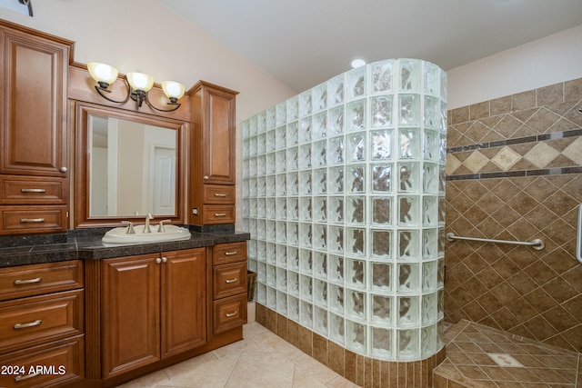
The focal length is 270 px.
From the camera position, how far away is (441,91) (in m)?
1.65

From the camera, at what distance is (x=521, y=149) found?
2.11m

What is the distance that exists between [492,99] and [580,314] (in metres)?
1.71

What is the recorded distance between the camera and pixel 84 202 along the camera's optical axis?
75.6 inches

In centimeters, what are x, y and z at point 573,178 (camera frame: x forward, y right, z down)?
(189, 198, -11)

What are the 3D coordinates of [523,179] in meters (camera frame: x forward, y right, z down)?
(2.10, 1.81, -0.11)

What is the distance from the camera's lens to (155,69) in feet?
7.41

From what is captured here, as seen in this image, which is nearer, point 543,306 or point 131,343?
point 131,343

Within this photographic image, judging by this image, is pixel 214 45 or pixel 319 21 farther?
pixel 214 45

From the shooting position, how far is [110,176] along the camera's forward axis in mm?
2035

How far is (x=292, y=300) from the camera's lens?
216 cm

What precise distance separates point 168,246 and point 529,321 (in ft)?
8.97

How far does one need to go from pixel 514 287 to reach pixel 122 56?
3.60 meters

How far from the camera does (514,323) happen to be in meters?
2.14

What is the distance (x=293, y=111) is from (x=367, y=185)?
928mm

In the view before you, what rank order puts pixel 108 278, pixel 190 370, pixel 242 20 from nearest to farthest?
pixel 108 278 → pixel 190 370 → pixel 242 20

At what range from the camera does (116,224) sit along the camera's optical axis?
205cm

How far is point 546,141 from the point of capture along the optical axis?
2.00m

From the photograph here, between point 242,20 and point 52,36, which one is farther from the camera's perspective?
point 242,20

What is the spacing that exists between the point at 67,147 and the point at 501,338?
11.1ft

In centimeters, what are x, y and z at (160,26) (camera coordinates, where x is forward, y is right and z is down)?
(230, -112, -143)

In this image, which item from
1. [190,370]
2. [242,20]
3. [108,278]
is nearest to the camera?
[108,278]

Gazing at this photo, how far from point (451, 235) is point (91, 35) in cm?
339
